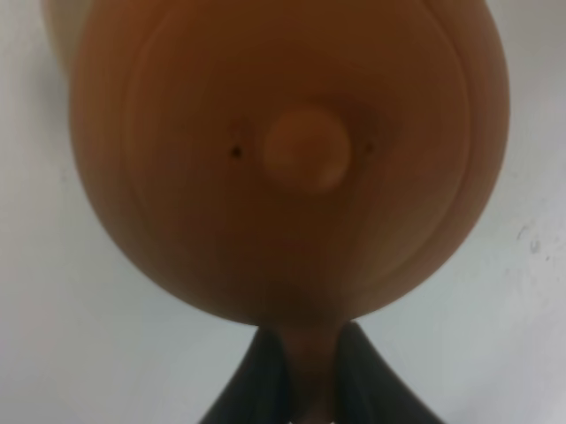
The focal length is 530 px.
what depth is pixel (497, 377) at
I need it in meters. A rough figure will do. Its depth is about 0.24 meters.
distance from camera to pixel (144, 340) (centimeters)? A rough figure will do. Its depth is about 19 centimeters.
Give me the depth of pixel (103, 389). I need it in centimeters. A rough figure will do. Depth: 20 centimeters.
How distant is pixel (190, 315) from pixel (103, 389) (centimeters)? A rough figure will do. Just about 5 centimeters.
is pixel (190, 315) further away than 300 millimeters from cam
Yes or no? no
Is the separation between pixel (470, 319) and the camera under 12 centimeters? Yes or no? no
